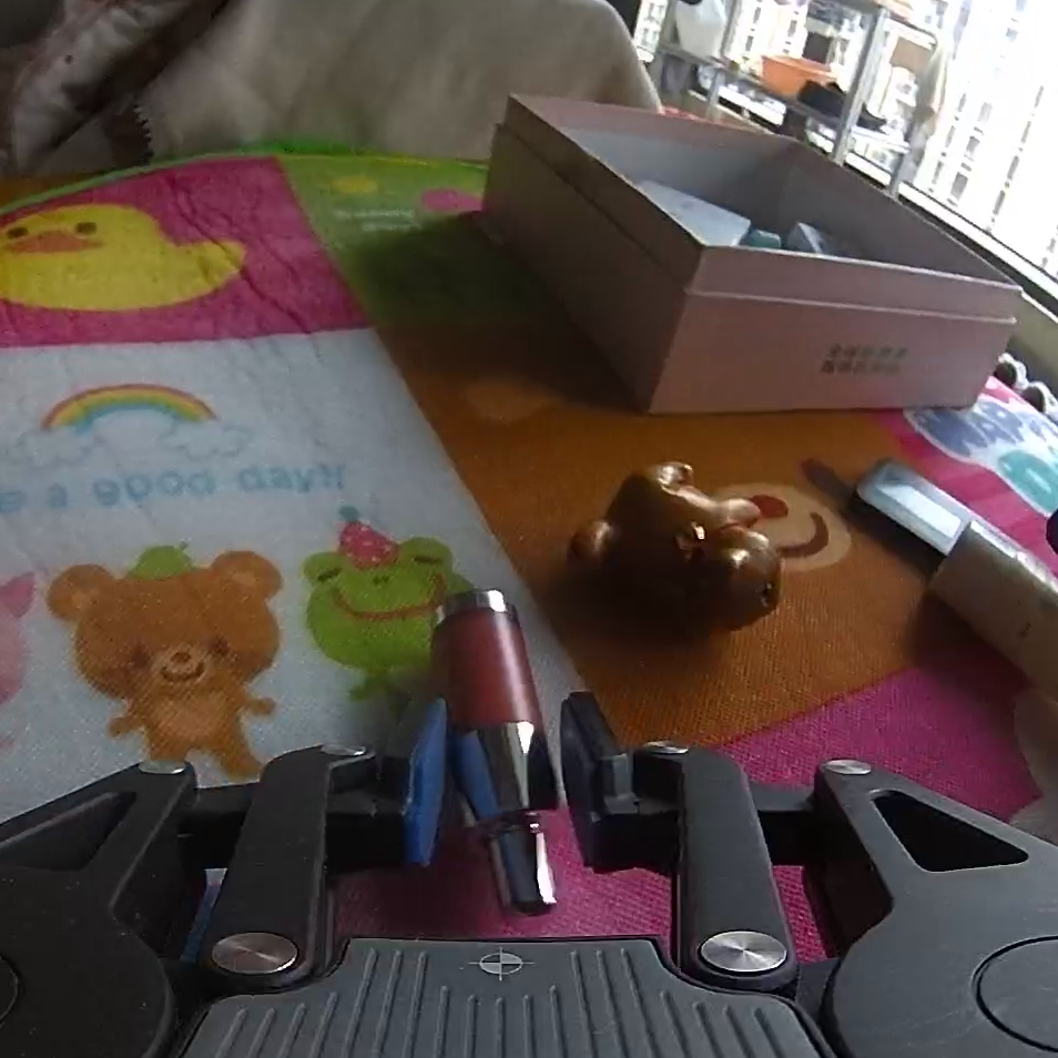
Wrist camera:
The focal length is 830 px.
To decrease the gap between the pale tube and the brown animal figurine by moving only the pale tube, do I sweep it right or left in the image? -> left
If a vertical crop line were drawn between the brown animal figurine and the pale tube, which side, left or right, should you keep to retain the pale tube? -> right
